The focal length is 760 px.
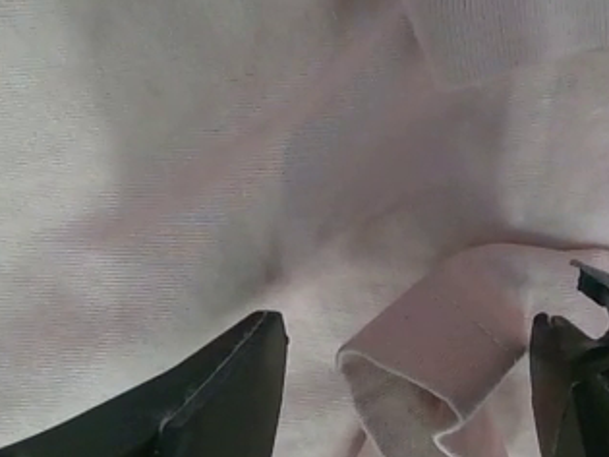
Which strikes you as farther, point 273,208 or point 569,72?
point 273,208

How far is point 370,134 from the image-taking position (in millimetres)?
143

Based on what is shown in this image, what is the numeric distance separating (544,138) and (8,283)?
115 mm

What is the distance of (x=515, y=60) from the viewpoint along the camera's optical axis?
0.12 m

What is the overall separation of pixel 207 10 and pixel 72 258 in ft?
0.21

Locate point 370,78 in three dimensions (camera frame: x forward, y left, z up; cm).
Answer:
(13.6, -1.2, 2.7)

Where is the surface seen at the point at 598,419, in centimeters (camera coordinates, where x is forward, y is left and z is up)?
(9.5, -3.9, -2.5)

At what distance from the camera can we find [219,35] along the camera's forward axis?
5.22 inches

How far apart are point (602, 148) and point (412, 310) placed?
5.0 cm

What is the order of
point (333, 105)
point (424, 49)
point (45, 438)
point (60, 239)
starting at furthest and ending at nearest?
point (60, 239), point (333, 105), point (424, 49), point (45, 438)

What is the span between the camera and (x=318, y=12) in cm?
12.9

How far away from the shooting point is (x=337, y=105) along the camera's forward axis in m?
0.14

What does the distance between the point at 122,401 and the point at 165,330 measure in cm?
7.4

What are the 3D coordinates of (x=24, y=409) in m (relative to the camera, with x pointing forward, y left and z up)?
(0.195, 0.067, -0.044)

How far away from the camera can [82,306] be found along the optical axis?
0.570 ft

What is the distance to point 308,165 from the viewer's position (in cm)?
14.9

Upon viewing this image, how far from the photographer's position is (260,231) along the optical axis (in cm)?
15.9

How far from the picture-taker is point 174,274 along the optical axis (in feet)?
0.55

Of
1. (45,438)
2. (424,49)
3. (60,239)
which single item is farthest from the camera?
(60,239)

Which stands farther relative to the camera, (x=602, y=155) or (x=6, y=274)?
(x=6, y=274)

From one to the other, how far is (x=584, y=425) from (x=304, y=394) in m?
0.10

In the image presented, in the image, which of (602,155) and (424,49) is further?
(602,155)

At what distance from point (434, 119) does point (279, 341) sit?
5.3 cm
